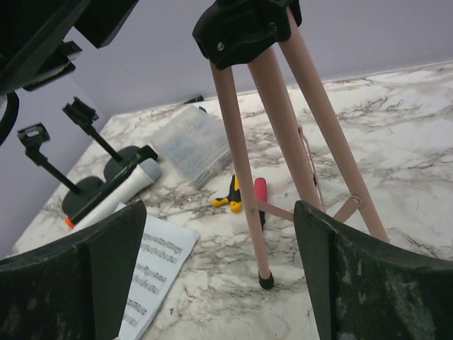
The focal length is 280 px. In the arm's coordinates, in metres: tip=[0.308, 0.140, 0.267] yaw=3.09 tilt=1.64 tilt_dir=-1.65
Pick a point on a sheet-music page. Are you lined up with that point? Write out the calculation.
Sheet-music page: pixel (167, 244)
Where the gripper would land if it went straight down: (308, 331)
Offset right in the picture ≈ -0.211 m
Offset up in the picture ≈ 0.156 m
Picture right, in the arm's axes = (cos(yaw), sin(yaw)) = (cos(3.09), sin(3.09)) = (-0.999, 0.052)
Picture up, in the arm's axes = (-sin(yaw), cos(yaw)) = (-0.052, -0.999)
Move = offset right × picture right + offset up × picture up = -0.211 × (-0.999, 0.052) + 0.156 × (-0.052, -0.999) = (0.203, -0.167) m
New position = tip + move = (0.308, 0.140) + (0.203, -0.167) = (0.511, -0.027) m
Length of the move = √(0.203² + (-0.167)²) = 0.263 m
Lined up (within 0.02 m)? 0.263 ≥ 0.02, so no
